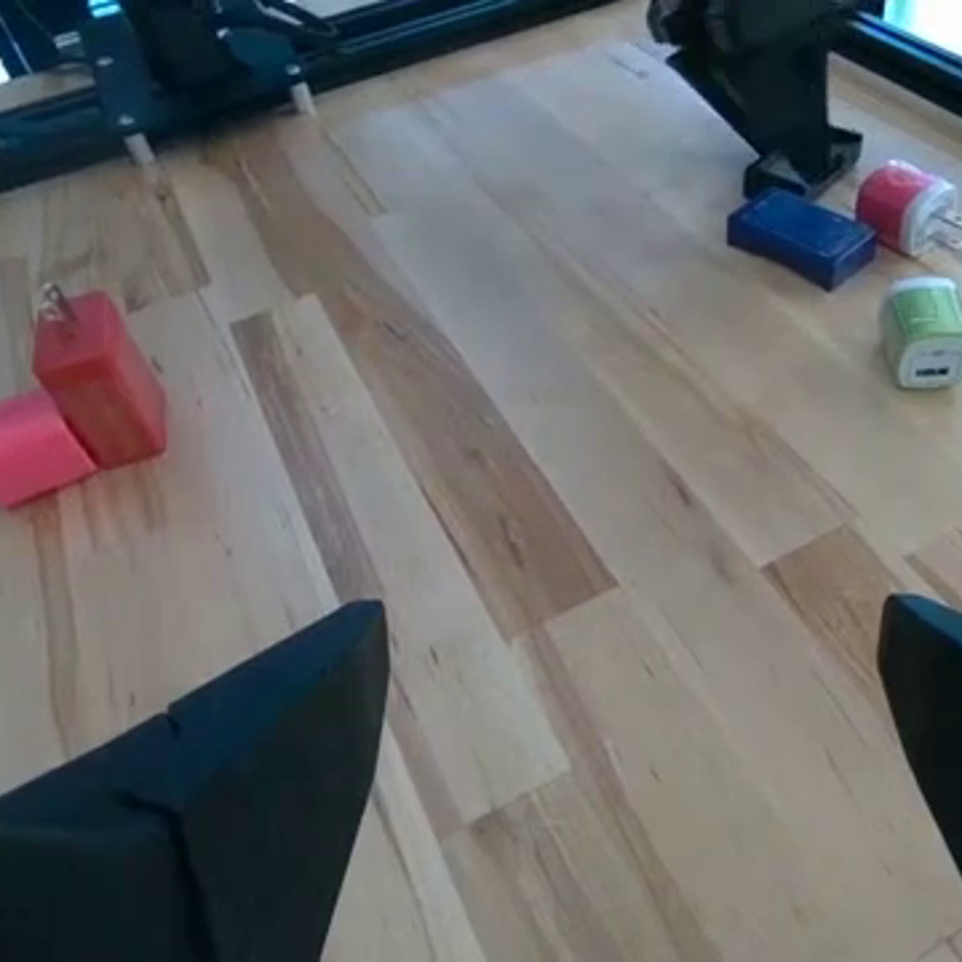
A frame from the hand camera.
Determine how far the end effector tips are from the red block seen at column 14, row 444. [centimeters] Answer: 32.0 cm
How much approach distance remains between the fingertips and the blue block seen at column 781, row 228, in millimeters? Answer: 319 mm
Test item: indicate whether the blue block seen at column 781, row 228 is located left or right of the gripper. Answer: right
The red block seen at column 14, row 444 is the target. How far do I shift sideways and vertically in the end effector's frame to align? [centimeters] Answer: left 22.7 cm, then down 4.9 cm
